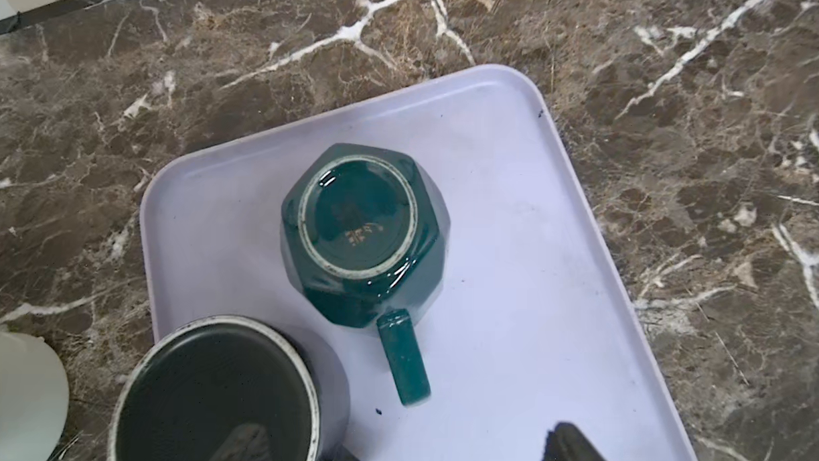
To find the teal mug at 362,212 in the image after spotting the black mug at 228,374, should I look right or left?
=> right
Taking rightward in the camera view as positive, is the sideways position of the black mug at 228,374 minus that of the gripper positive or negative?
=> negative
